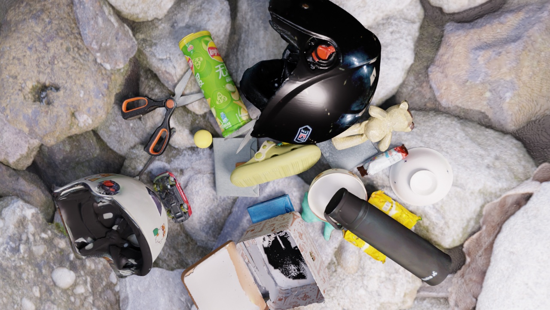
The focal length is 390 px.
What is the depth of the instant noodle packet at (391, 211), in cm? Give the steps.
Opposite edges: (399, 203), (362, 250)
Real span across the view ≈ 12.0 cm
Span in the image = √((399 − 362)² + (250 − 203)²) = 60 px
Depth = focal length × real span / span in the image = 390 × 12.0 / 60 = 78.0 cm
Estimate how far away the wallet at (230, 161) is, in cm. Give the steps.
Opposite edges: (235, 137), (235, 196)
Real span across the view ≈ 12.8 cm
Span in the image = 196 − 137 = 59 px
Depth = focal length × real span / span in the image = 390 × 12.8 / 59 = 84.6 cm
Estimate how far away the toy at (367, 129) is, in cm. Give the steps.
Opposite edges: (341, 150), (405, 100)
Real span across the view ≈ 15.4 cm
Span in the image = √((405 − 341)² + (150 − 100)²) = 81 px
Depth = focal length × real span / span in the image = 390 × 15.4 / 81 = 74.1 cm
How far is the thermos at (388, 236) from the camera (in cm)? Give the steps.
Opposite edges: (329, 201), (449, 273)
Real span across the view ≈ 26.3 cm
Span in the image = √((449 − 329)² + (273 − 201)²) = 140 px
Depth = focal length × real span / span in the image = 390 × 26.3 / 140 = 73.3 cm
